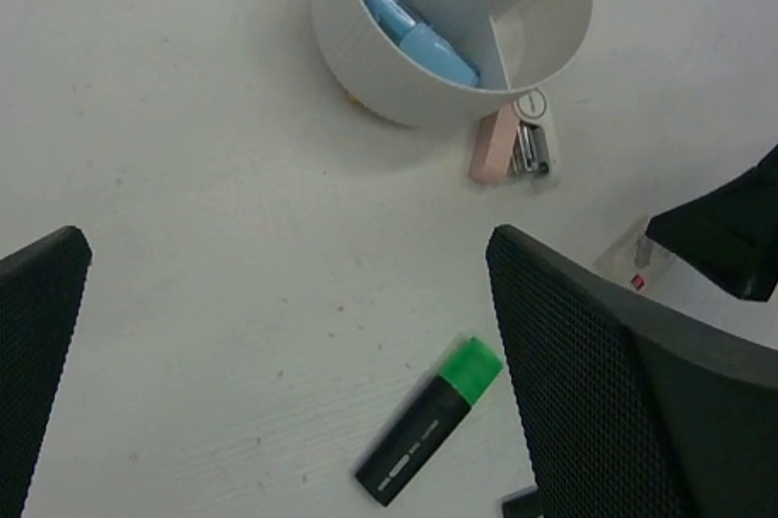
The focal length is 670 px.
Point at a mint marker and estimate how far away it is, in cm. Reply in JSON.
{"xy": [440, 406], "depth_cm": 37.3}
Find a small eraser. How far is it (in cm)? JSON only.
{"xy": [498, 132], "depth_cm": 41.8}
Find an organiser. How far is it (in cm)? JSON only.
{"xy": [532, 24], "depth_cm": 41.0}
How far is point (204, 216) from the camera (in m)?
0.379
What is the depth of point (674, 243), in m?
0.362
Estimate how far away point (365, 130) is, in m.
0.418
